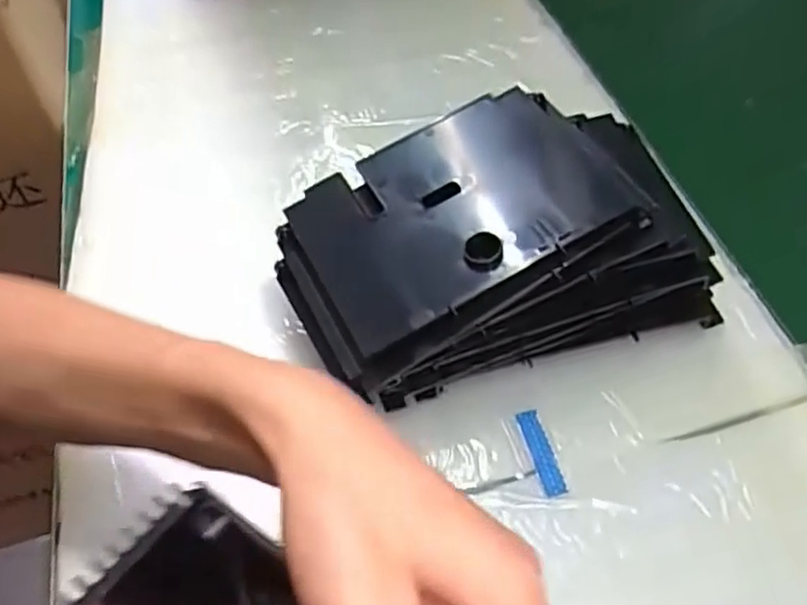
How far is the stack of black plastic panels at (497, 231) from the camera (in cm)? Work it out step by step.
Opposite edges: (283, 292), (674, 191)
Physical size ≈ 23.4 cm
Apparent size = √((674 - 283)² + (292 - 191)²) = 404 px
Focal length ≈ 680 px
Depth = focal length × physical size / apparent size = 680 × 23.4 / 404 = 39.4 cm
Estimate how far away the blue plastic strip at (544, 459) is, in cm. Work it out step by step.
Opposite edges: (525, 411), (558, 496)
Physical size ≈ 4.9 cm
Apparent size = √((558 - 525)² + (496 - 411)²) = 91 px
Depth = focal length × physical size / apparent size = 680 × 4.9 / 91 = 36.6 cm
